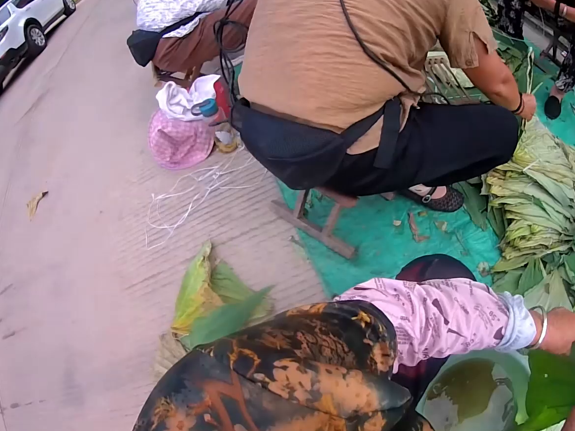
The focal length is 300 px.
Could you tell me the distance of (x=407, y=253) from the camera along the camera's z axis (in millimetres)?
834

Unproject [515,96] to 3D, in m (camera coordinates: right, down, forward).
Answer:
(0.558, -0.308, 0.550)

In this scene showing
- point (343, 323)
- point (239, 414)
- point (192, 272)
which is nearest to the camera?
point (239, 414)

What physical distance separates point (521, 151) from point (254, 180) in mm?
920

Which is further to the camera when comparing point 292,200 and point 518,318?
point 292,200

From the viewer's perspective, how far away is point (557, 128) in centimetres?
96.9

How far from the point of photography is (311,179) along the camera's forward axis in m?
0.567

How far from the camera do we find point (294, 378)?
0.130 m

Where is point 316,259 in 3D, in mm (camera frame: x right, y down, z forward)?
(85, 130, 878)

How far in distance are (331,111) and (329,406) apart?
0.406 m

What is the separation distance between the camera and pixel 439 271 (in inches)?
14.78

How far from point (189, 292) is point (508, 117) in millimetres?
978

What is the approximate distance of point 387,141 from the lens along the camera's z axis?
18.73 inches

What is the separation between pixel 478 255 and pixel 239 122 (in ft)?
2.506

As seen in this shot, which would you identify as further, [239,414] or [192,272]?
[192,272]

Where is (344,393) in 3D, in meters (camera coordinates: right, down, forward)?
(0.028, 0.093, 0.136)

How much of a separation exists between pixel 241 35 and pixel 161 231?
741 mm

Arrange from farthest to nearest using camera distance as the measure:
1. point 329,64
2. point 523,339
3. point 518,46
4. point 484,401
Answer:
point 518,46
point 484,401
point 329,64
point 523,339

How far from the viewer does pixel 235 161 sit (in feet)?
3.665

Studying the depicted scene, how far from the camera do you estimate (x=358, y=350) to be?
0.209 meters

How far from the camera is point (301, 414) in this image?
0.119m

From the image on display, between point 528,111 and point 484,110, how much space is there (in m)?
0.382

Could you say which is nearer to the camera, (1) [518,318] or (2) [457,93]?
(1) [518,318]
